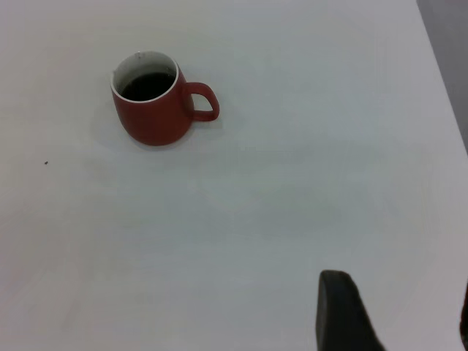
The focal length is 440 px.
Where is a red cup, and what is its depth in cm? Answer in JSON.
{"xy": [158, 121], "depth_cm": 52.6}
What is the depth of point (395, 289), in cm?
47.0
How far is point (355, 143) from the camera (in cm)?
55.9
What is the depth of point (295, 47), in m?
0.640
